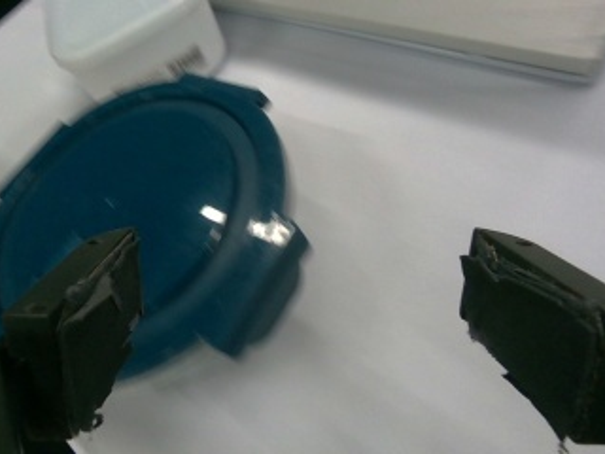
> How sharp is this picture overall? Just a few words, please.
Rather blurry and soft
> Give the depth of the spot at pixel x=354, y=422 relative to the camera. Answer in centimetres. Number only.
17.1
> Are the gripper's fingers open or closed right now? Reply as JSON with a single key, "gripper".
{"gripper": "open"}
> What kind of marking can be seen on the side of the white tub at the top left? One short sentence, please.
It has a dark barcode-like marking of thin stripes.
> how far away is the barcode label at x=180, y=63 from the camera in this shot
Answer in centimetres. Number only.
27.7
